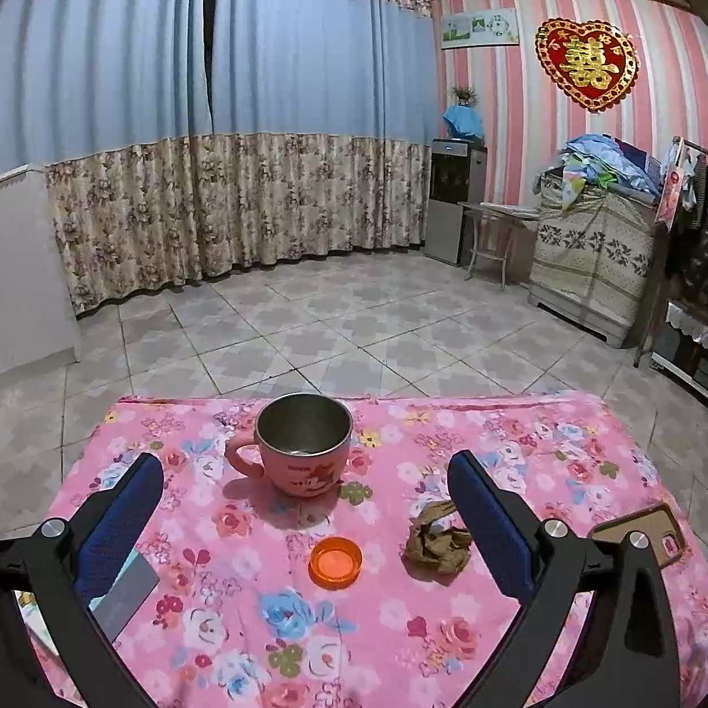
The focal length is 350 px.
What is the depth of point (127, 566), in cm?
18.2
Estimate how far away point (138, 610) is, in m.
0.189
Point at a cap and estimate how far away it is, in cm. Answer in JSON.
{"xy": [335, 570], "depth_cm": 22.9}
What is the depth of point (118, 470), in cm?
31.1
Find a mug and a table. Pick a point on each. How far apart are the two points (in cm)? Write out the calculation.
Mug: pixel (303, 445), depth: about 31.3 cm
Table: pixel (585, 428), depth: about 33.1 cm
Offset in the image plane: about 36.0 cm
Depth offset = 33.1 - 31.3 = 1.8 cm
Straight-line distance = sqrt(offset in the image plane^2 + depth offset^2) = sqrt(36.0^2 + 1.8^2) = 36.0 cm
